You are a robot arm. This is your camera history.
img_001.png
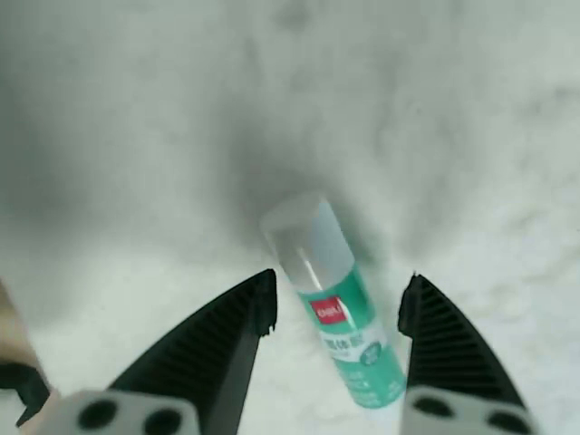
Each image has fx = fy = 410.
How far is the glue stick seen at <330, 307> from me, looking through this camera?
5.4 inches.
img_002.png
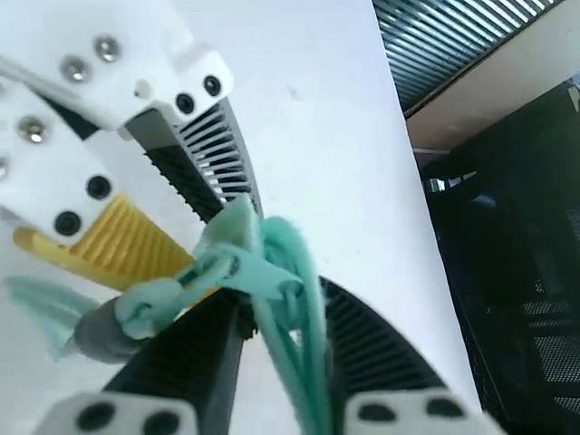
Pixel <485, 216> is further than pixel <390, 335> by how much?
21.2 inches.
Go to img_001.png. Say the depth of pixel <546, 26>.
4.6 inches.
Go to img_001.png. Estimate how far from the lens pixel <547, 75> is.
4.9 inches.
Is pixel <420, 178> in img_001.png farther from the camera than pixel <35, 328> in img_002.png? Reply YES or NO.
NO.
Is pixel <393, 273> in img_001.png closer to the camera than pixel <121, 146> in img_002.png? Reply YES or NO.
YES.
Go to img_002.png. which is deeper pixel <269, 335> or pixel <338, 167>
Pixel <338, 167>.
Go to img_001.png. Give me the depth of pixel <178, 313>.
6.0 inches.
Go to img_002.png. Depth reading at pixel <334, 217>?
16.7 inches.
